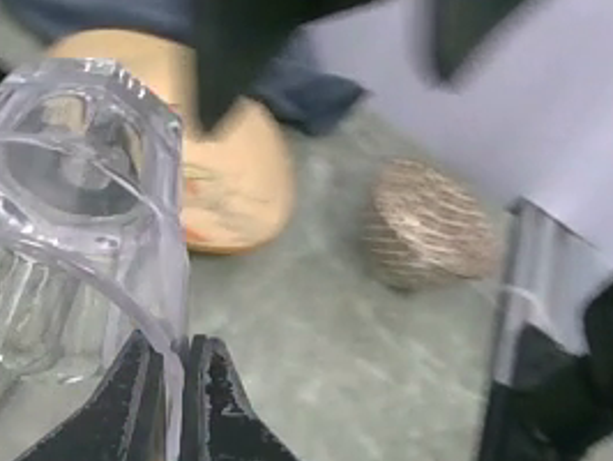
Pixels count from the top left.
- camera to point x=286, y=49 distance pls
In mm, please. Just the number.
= 330
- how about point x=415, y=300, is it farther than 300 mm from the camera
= Yes
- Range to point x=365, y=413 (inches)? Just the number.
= 24.3
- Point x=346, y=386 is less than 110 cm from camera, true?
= Yes
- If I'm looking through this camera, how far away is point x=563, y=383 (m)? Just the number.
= 0.675
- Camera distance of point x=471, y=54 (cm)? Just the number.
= 23.9
